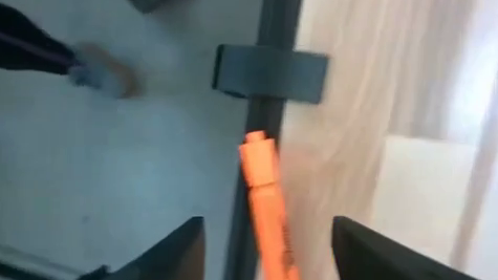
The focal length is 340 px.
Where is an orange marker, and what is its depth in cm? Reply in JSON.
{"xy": [272, 262], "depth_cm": 18.1}
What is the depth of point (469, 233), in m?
0.17
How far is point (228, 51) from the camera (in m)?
0.18
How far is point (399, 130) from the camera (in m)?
0.17
